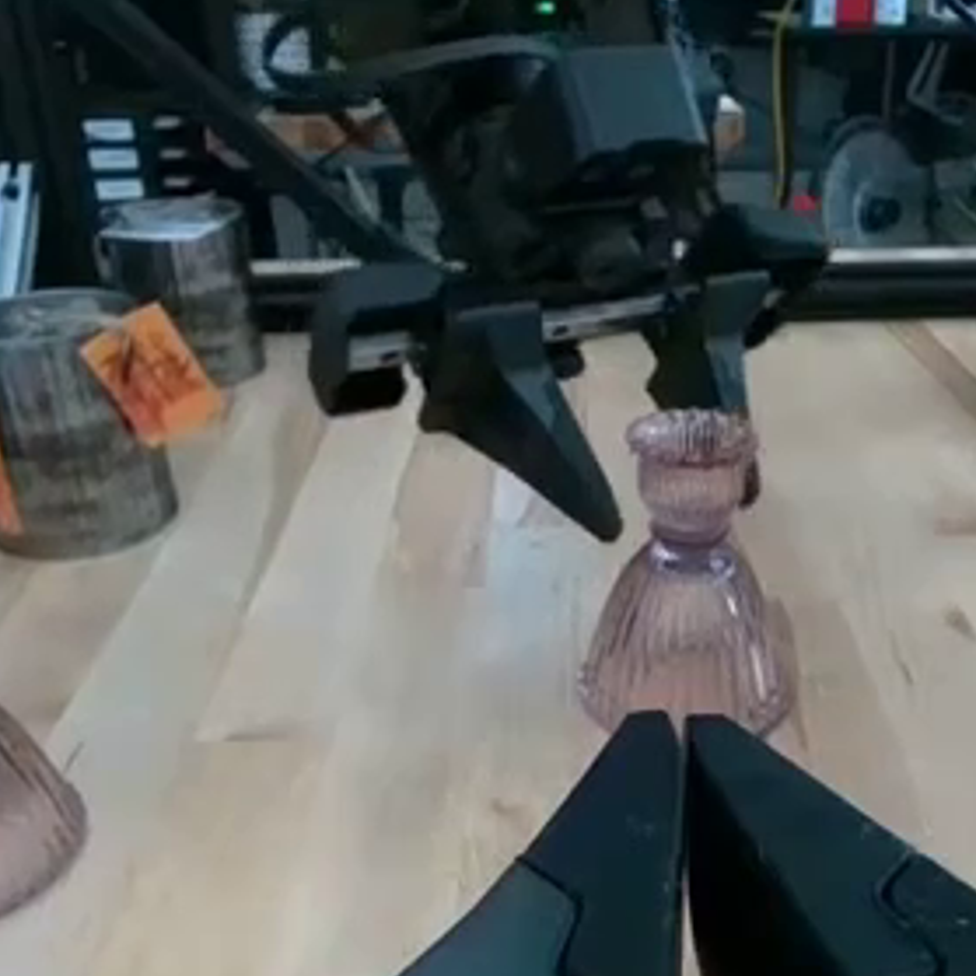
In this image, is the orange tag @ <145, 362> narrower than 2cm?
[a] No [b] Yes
[a] No
